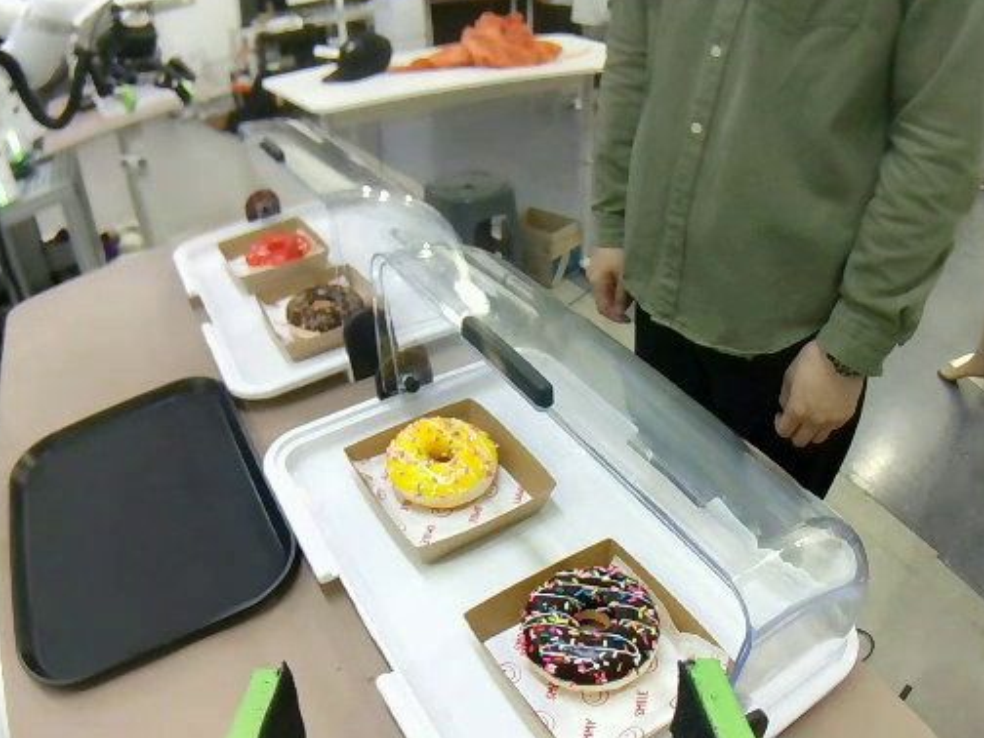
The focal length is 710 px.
**If the multicoloured-sprinkle donut @ x=590, y=631 were stacked directly on top of the yellow donut @ x=442, y=459, which way would the multicoloured-sprinkle donut @ x=590, y=631 have to shift sideways in the image: left or right? Return JSON.**
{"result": "left"}

**Which side of the white display tray @ x=254, y=368 would you tap to send it away from the middle of the picture, right or left? Return JSON.**
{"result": "right"}

